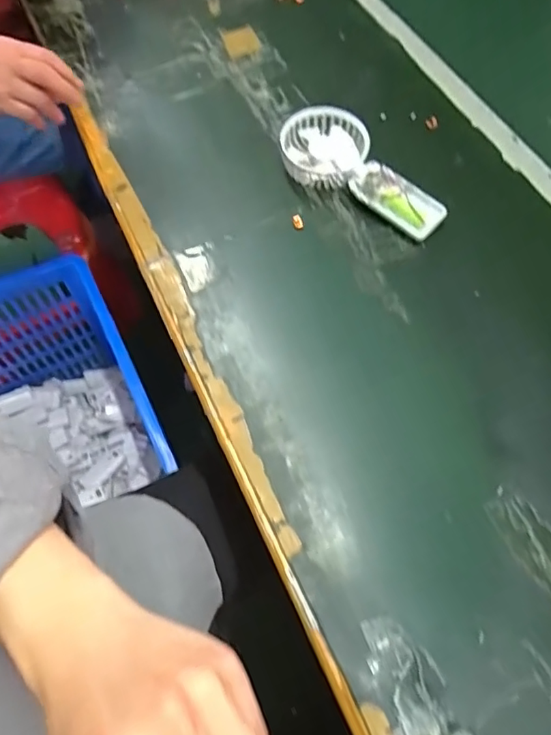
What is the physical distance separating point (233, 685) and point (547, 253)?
17.40 inches

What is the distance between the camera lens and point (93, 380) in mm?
1136

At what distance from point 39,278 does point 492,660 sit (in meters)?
0.839

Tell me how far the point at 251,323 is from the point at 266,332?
0.056 ft

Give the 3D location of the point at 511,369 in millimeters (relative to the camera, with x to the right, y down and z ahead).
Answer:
(217, 2, 488)

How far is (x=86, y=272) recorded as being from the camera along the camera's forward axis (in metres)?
0.891

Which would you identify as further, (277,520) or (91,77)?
(91,77)

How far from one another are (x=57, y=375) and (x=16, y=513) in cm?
90.0

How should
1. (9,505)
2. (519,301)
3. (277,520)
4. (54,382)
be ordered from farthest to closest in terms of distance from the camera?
(54,382), (519,301), (277,520), (9,505)

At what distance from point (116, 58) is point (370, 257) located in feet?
1.371

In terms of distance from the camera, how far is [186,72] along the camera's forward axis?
0.643m

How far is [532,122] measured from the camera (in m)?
1.247

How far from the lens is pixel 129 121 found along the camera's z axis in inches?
25.47

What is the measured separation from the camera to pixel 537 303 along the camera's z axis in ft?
1.602

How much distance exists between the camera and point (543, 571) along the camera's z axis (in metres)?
0.387

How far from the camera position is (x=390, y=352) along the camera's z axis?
50.1 cm

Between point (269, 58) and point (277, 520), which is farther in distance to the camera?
point (269, 58)

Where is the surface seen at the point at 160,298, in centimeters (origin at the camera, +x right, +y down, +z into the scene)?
(-10.9, -6.6, 50.2)

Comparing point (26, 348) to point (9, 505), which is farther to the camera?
point (26, 348)

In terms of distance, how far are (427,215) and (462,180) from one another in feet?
0.224

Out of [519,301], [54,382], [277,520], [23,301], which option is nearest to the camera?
[277,520]

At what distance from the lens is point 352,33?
26.47 inches

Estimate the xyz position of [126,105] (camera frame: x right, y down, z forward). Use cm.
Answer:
(-18.2, -32.0, 64.5)
